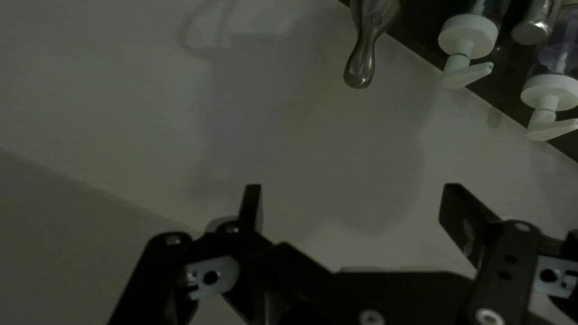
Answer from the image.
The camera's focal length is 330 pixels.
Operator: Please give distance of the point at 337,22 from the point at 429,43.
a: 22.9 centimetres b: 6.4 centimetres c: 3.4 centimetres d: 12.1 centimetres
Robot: d
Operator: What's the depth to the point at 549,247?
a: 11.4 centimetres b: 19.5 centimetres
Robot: a
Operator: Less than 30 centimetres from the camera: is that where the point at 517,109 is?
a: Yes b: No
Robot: b
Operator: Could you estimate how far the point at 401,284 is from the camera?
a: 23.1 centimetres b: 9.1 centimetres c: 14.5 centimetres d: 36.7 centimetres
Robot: b
